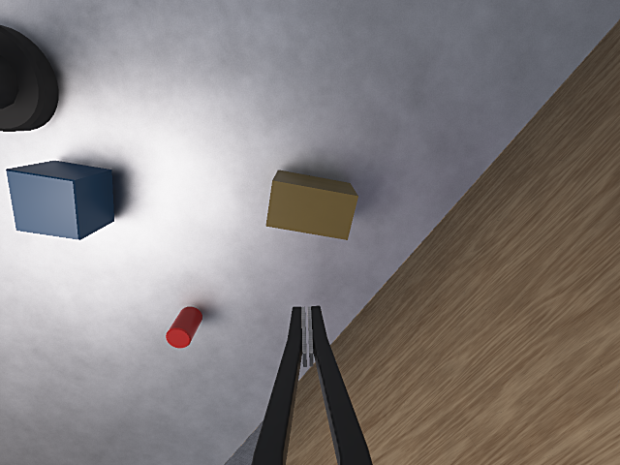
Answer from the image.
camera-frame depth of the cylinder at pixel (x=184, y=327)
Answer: about 344 millimetres
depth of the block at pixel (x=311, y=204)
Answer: about 278 millimetres
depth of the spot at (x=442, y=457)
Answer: about 559 millimetres
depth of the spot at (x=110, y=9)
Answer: about 273 millimetres
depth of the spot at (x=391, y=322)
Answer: about 911 millimetres
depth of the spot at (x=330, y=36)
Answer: about 281 millimetres
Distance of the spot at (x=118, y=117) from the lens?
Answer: about 304 millimetres
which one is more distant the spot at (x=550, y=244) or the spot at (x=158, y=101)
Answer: the spot at (x=550, y=244)
